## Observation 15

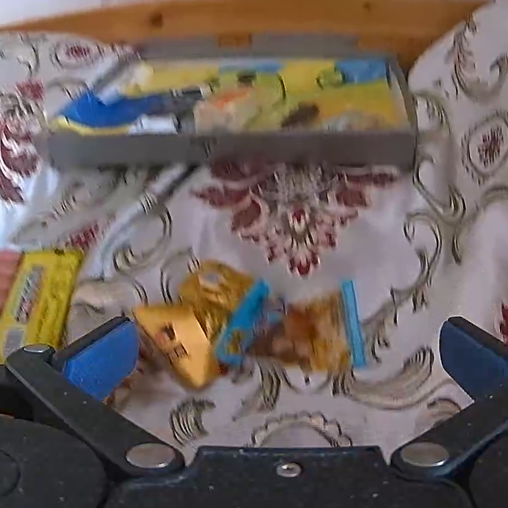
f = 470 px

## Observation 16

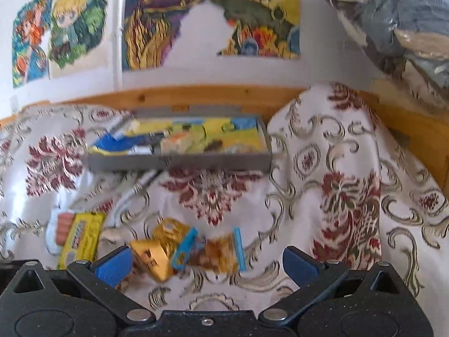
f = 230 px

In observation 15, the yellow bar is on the left.
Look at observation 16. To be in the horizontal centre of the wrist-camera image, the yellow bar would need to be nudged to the right.
